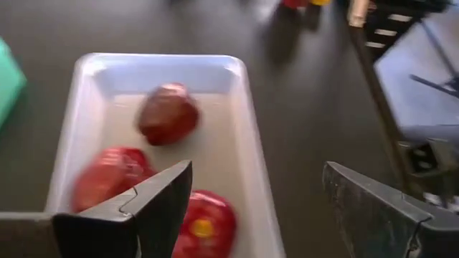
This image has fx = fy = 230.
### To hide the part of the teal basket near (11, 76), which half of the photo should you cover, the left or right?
left

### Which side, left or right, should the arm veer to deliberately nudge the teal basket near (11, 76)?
left

